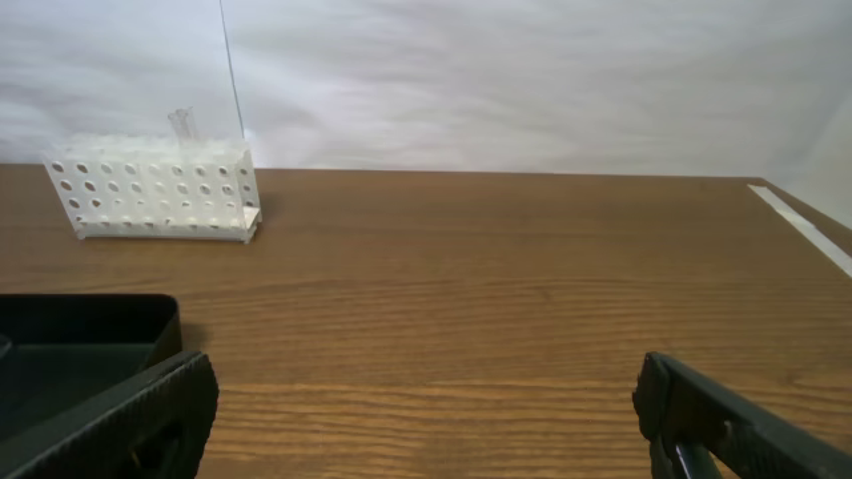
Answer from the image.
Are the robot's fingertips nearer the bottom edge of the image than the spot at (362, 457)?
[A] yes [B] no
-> B
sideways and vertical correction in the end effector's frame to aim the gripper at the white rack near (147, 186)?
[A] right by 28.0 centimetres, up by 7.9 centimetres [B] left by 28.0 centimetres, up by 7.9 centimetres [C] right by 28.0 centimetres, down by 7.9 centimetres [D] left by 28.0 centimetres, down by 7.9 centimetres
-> D
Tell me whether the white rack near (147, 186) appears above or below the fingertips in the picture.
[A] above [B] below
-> A
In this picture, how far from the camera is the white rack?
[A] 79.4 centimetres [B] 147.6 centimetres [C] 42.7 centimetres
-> C
